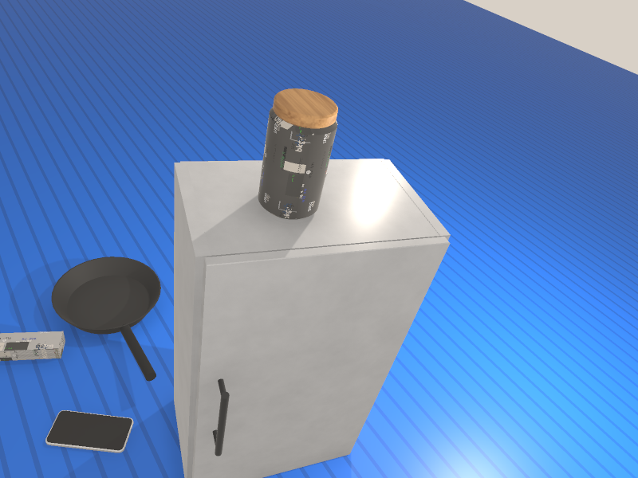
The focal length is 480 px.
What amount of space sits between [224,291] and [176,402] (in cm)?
50.4

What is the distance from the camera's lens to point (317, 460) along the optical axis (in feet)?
3.130

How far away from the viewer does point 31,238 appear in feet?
4.230

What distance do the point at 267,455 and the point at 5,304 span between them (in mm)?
722

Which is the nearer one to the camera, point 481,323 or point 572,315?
point 481,323

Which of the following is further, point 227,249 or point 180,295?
point 180,295

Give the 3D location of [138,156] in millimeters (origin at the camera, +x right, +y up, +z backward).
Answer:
(-635, 290, -1686)

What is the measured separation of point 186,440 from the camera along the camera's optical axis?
0.802m

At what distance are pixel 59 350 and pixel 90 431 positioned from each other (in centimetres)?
20.0

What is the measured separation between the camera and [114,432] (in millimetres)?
928

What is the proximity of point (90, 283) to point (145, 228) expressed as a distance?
25.6 centimetres

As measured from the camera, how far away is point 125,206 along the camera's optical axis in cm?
146.4

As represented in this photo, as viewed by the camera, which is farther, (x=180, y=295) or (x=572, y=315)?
(x=572, y=315)

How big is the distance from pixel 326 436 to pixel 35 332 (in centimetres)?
66.1

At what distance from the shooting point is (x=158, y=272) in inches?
50.54

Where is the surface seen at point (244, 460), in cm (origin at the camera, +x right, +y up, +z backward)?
(-13.2, -39.1, -84.7)

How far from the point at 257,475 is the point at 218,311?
494 mm

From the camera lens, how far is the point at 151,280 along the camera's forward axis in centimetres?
121.8

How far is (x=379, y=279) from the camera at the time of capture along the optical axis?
632 mm

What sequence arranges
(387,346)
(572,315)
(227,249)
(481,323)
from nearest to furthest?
(227,249) < (387,346) < (481,323) < (572,315)

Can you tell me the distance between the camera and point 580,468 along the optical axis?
42.17 inches

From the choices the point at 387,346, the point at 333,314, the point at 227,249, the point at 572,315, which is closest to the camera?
the point at 227,249

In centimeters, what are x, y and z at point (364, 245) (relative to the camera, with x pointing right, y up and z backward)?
(5.7, -0.8, -59.2)
